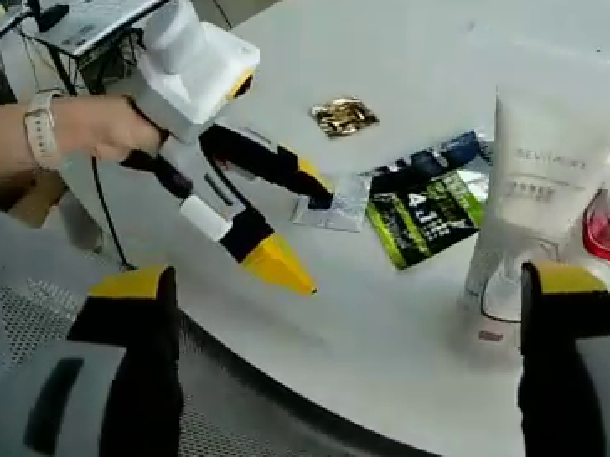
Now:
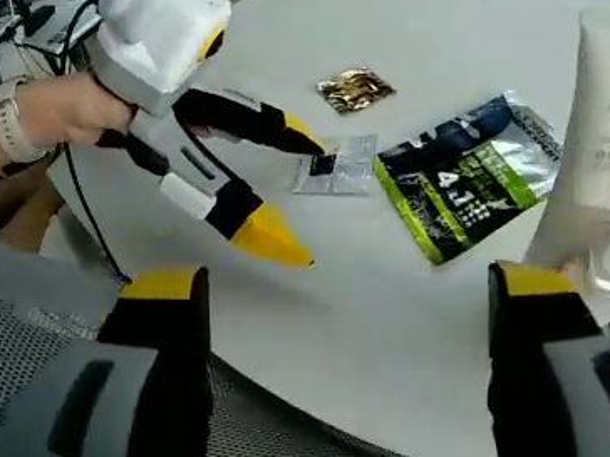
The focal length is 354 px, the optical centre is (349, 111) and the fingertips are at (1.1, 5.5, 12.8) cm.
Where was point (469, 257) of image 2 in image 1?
[428, 265]
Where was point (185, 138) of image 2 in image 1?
[208, 166]
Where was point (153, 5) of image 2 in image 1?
[194, 45]
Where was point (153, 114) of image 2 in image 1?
[182, 141]
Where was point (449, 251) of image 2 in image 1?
[412, 259]
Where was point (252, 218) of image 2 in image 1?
[263, 244]
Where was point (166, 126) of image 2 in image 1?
[193, 154]
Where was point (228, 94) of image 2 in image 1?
[248, 133]
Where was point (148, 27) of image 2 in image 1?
[188, 64]
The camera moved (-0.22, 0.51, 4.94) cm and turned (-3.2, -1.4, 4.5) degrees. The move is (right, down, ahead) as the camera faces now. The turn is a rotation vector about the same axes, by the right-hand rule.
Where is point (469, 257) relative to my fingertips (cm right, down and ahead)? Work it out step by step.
Match in image 1: (428, 265)
Lens distortion: too large to triangulate
Estimated depth ≈ 21.1 cm
Right of the camera ≈ 8.0 cm
Down from the camera ≈ 9.7 cm
Offset = (right, down, depth) − fingertips = (8.0, 9.7, 21.1) − (1.1, 5.5, 12.8) = (6.9, 4.2, 8.3) cm
If I closed now, would that point be between the fingertips? no
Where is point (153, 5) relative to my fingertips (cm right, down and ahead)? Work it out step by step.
Match in image 1: (194, 45)
Lens distortion: too large to triangulate
Estimated depth ≈ 15.5 cm
Right of the camera ≈ -10.0 cm
Down from the camera ≈ -5.4 cm
Offset = (right, down, depth) − fingertips = (-10.0, -5.4, 15.5) − (1.1, 5.5, 12.8) = (-11.1, -10.9, 2.7) cm
If I closed now, would that point be between the fingertips? no
